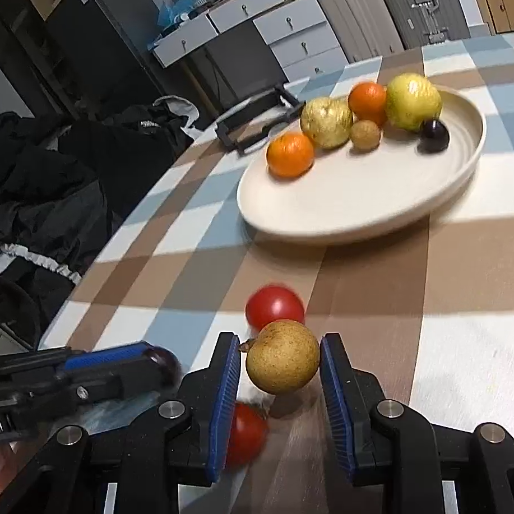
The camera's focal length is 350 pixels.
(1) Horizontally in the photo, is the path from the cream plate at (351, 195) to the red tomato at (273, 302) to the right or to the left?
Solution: Left
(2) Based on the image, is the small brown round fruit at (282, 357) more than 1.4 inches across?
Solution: No
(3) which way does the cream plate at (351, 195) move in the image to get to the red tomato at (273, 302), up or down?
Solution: Down
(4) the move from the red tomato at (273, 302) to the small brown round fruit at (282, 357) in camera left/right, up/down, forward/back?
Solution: Right 0.2 inches, then down 0.5 inches, then back 2.3 inches
